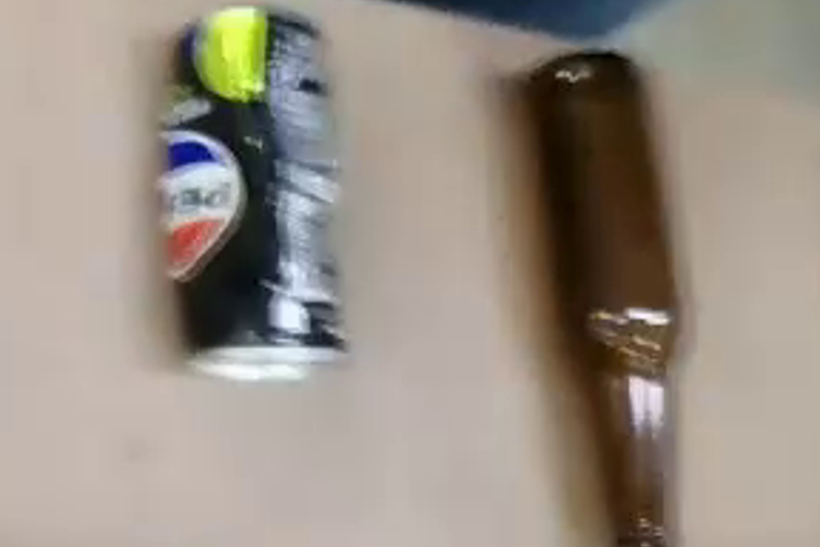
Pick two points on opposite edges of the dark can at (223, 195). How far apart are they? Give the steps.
Real size ≈ 5.7 cm
Endpoints: (157, 198), (336, 190)
Apparent size = √((336 - 157)² + (198 - 190)²) = 179 px
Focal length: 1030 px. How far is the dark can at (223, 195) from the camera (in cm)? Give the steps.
Distance = focal length × real size / apparent size = 1030 × 5.7 / 179 = 32.8 cm
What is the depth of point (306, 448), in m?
0.35
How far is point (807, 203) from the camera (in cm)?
50.0
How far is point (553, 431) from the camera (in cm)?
40.1
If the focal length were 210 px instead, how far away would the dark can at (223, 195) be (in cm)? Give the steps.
Distance = focal length × real size / apparent size = 210 × 5.7 / 179 = 6.7 cm
